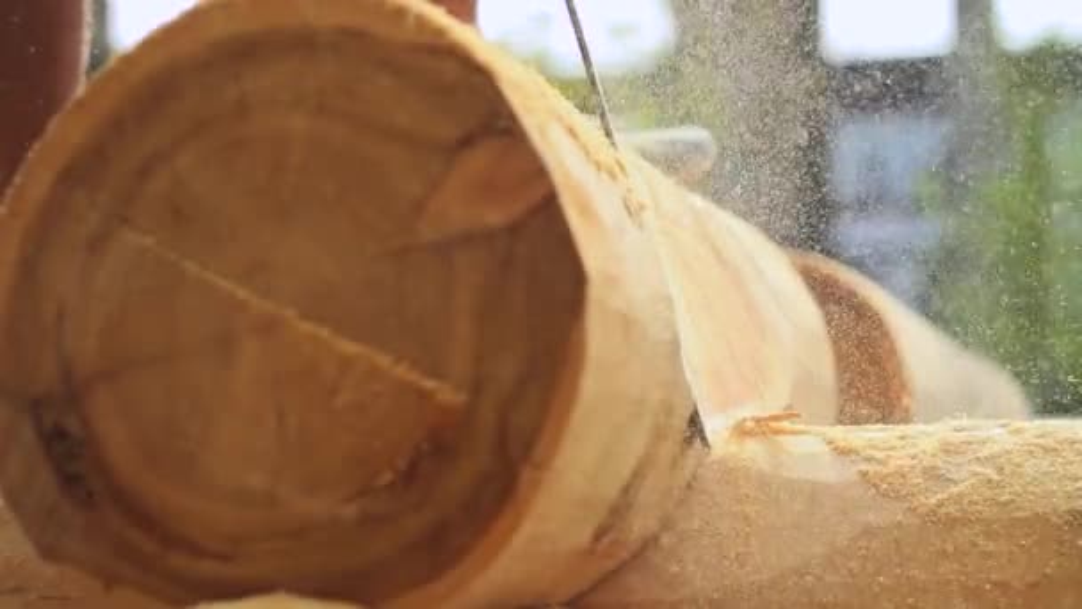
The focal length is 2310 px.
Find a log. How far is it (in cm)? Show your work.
Location: (901, 357)
Endpoints: (792, 257), (1024, 419)
Size in pixels = √((1024 - 792)² + (419 - 257)²) = 283 px
True size ≈ 22.0 cm
Distance = focal length × true size / size in pixels = 2310 × 22.0 / 283 = 179.6 cm
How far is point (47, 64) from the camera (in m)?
1.755
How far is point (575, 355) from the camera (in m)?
1.191
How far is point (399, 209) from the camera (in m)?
1.218
